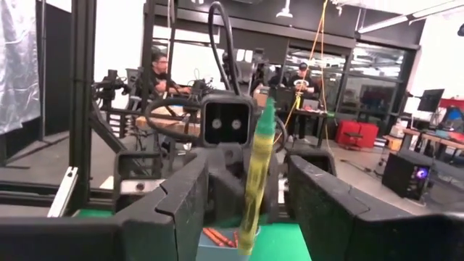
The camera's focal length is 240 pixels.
<question>How far is the crayon located at (x=258, y=167) from my fingertips? Answer in inches.</question>
<answer>0.2 inches</answer>
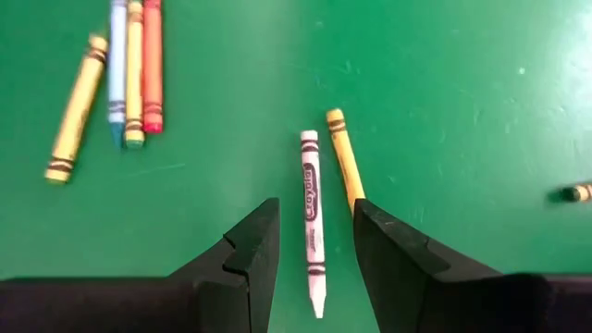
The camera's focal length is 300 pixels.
<question>How far is the white crayon located at (x=311, y=222) from my fingertips? Answer in inches.</question>
<answer>1.6 inches</answer>
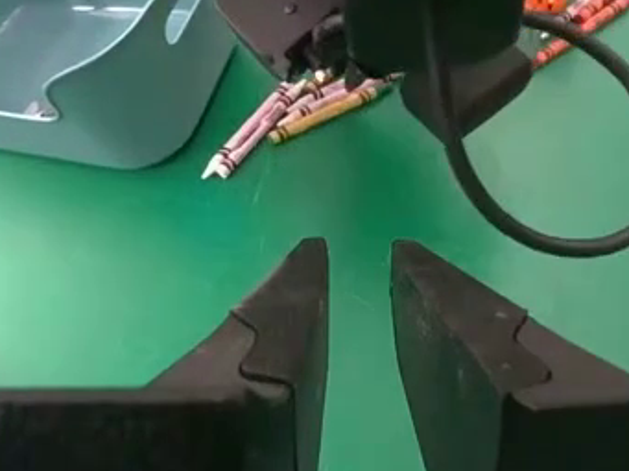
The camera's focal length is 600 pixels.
<question>How far is the loose crayons located at (x=301, y=109) from my fingertips? Answer in inches.</question>
<answer>11.8 inches</answer>
